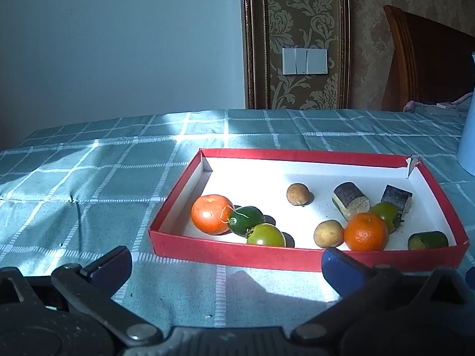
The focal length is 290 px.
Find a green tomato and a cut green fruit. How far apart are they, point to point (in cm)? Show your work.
Green tomato: pixel (265, 234), depth ≈ 24.8 cm
Cut green fruit: pixel (244, 219), depth ≈ 26.8 cm
Gap across the image ≈ 2.1 cm
Depth gap = 26.8 − 24.8 = 2.0 cm
Distance = √(gap across the image² + depth gap²) = √(2.1² + 2.0²) = 2.9 cm
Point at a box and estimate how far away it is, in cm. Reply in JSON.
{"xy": [252, 177], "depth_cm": 39.5}
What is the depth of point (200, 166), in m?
0.404
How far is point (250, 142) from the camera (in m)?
0.521
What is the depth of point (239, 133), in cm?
55.6
